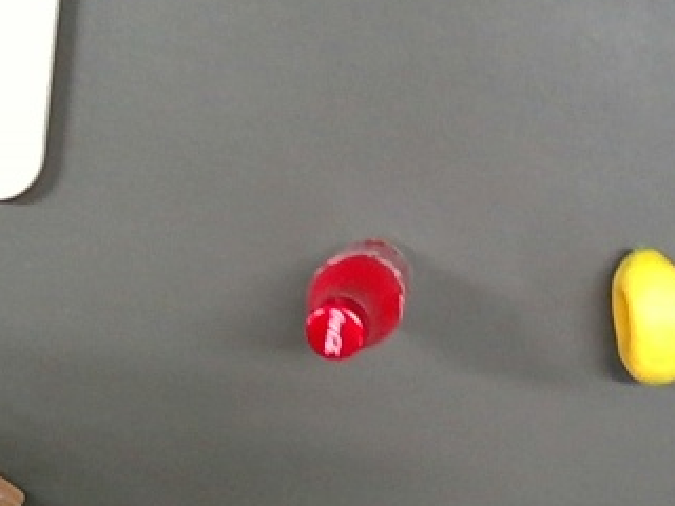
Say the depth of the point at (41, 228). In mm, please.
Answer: From where the picture was taken, the point at (41, 228) is about 573 mm away.
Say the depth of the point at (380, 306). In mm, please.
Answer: From where the picture was taken, the point at (380, 306) is about 405 mm away.
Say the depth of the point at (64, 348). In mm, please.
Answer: From where the picture was taken, the point at (64, 348) is about 582 mm away.
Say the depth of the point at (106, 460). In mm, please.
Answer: From where the picture was taken, the point at (106, 460) is about 588 mm away.
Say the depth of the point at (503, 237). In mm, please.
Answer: From where the picture was taken, the point at (503, 237) is about 532 mm away.
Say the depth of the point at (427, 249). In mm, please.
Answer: From where the picture was taken, the point at (427, 249) is about 540 mm away.
